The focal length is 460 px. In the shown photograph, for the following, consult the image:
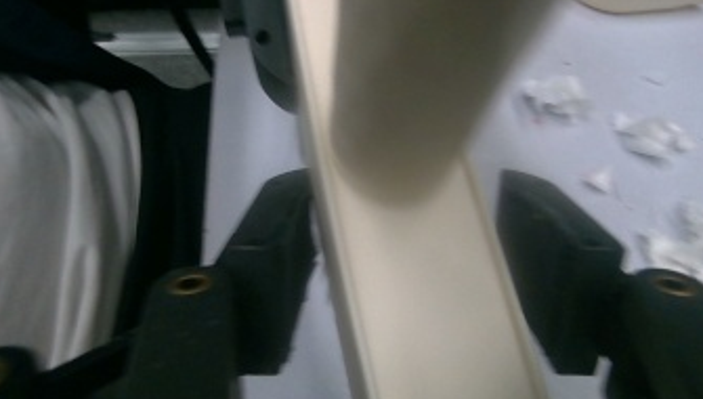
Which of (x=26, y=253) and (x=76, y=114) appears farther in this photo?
(x=76, y=114)

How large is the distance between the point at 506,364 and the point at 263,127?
201 mm

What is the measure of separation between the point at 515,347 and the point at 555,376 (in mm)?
125

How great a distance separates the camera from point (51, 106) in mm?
247

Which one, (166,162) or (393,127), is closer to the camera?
(393,127)

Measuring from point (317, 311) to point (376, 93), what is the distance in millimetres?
136

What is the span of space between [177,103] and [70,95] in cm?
5.6

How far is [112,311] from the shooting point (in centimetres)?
22.0

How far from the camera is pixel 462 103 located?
71 mm

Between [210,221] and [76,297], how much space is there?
69mm

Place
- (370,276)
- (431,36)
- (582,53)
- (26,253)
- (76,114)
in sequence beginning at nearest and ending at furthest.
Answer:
(431,36) → (370,276) → (26,253) → (76,114) → (582,53)

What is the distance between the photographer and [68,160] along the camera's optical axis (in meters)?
0.23

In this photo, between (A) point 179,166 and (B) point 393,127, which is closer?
(B) point 393,127

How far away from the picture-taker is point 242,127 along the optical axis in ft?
0.81

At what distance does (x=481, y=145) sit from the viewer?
246 mm

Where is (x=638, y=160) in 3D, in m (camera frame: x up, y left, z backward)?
(0.022, -0.159, -0.244)

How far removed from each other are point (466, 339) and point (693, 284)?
3.6cm

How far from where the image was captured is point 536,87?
0.27 meters

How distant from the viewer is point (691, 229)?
0.719 feet

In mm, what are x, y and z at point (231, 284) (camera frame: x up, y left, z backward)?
(-13, 19, -73)

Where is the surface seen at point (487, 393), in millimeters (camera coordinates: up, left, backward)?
(-30, -21, -71)

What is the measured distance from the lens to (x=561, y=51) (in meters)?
0.30

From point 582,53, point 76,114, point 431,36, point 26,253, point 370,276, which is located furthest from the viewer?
point 582,53
